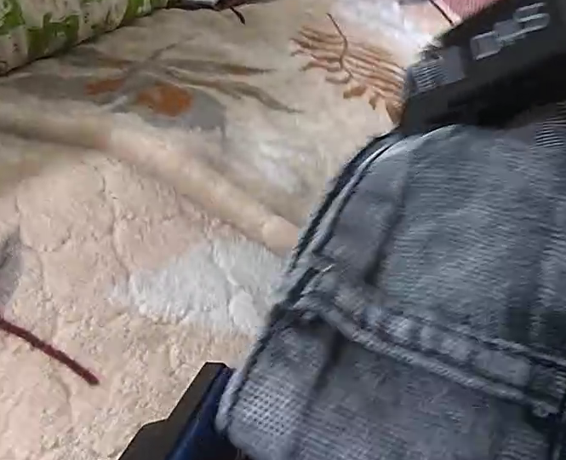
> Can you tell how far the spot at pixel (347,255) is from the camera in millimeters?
Approximately 109 mm.
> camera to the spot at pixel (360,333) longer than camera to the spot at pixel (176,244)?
no
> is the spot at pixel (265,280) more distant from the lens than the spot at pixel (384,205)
yes
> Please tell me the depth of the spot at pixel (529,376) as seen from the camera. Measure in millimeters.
Its depth is about 91 mm.
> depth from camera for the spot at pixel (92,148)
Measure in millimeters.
Around 191 mm.
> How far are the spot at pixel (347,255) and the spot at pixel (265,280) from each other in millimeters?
Best guess: 66 mm.
